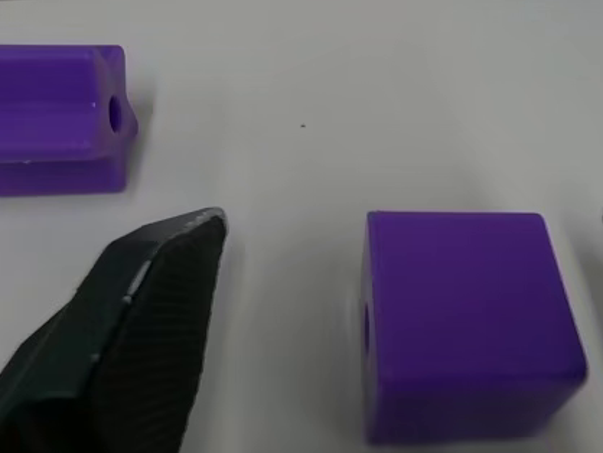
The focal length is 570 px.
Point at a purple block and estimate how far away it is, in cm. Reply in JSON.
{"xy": [469, 325], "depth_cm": 8.4}
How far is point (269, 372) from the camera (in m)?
0.10
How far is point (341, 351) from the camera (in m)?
0.11
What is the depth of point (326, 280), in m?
0.12
